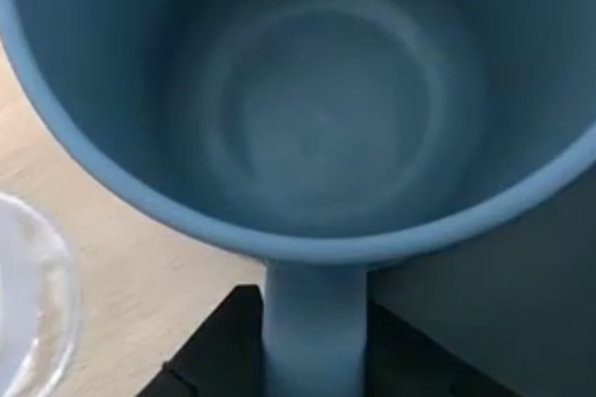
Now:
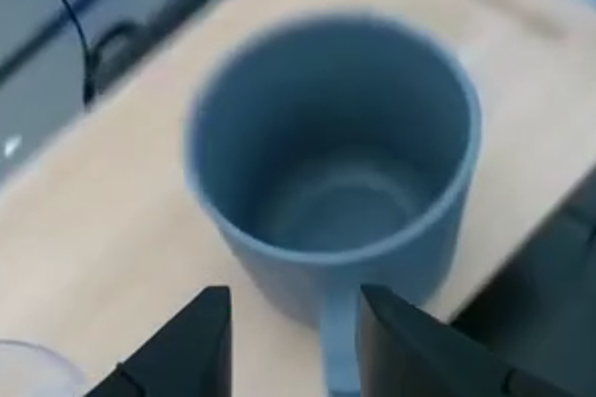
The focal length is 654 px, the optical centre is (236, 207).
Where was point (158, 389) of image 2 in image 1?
on the gripper
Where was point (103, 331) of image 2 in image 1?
out of view
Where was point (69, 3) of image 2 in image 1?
out of view
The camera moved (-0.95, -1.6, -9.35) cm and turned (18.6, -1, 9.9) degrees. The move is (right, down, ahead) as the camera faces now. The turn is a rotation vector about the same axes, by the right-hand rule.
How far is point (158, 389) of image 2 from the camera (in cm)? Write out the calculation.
Match in image 1: it moves with the camera, so can't triangulate
Depth by eye ≈ 6.9 cm
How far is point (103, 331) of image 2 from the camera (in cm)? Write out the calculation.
Match in image 1: out of view, so can't triangulate
Depth by eye ≈ 27.0 cm
